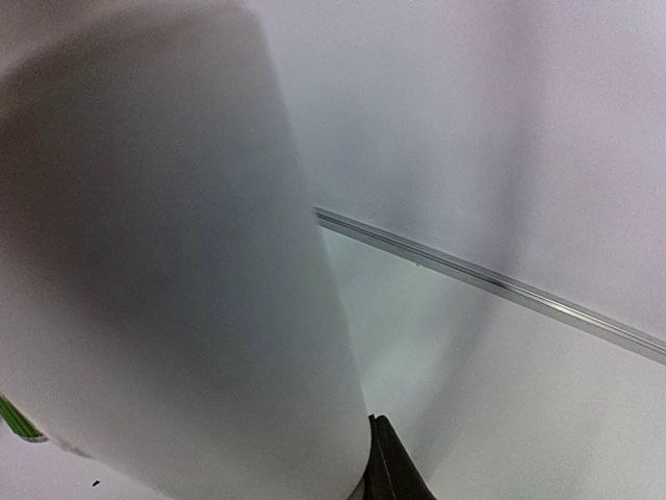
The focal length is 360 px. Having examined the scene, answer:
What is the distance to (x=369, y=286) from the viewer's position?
0.439 m

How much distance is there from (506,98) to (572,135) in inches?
2.88

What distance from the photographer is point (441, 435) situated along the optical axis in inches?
11.14

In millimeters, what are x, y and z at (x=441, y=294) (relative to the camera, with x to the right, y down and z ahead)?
(137, 51, 407)

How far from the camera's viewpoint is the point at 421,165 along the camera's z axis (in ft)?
1.355

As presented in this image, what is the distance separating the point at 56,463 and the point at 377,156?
57.6cm

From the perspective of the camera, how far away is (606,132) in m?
0.240

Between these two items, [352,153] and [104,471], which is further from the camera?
[352,153]

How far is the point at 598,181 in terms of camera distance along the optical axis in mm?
270

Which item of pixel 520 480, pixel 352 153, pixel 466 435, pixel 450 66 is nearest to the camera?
pixel 520 480

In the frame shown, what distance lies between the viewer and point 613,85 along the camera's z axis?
0.211m

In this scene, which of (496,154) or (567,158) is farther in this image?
(496,154)

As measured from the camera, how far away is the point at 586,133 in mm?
254

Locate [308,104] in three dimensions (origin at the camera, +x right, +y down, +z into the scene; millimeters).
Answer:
(-24, -205, 476)

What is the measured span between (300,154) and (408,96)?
0.762 ft

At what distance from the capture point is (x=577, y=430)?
24.6 cm

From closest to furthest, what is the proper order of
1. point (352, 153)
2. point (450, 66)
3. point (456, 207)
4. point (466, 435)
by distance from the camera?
point (466, 435) < point (450, 66) < point (456, 207) < point (352, 153)

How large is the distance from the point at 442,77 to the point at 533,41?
0.345 feet

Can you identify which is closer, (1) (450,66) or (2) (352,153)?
(1) (450,66)

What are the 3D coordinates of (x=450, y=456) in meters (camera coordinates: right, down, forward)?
(0.109, 0.180, 0.266)

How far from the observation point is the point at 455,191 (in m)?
0.402

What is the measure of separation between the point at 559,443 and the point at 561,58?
0.338 metres

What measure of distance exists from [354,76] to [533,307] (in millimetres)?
344
